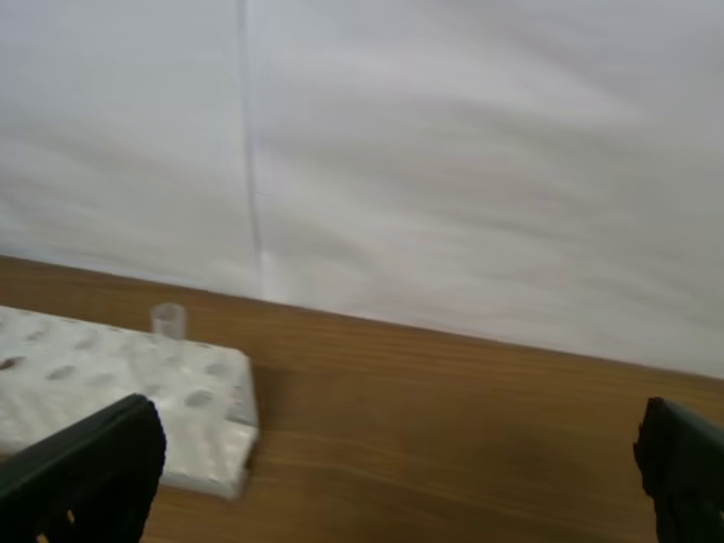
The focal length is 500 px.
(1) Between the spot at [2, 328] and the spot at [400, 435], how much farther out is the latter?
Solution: Approx. 5.7 centimetres.
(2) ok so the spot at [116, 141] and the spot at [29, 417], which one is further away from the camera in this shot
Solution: The spot at [116, 141].
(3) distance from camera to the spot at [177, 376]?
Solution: Approx. 31.4 centimetres.
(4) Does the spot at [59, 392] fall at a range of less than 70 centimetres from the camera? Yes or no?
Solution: Yes.
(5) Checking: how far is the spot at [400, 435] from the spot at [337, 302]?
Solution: Approx. 14.9 centimetres.
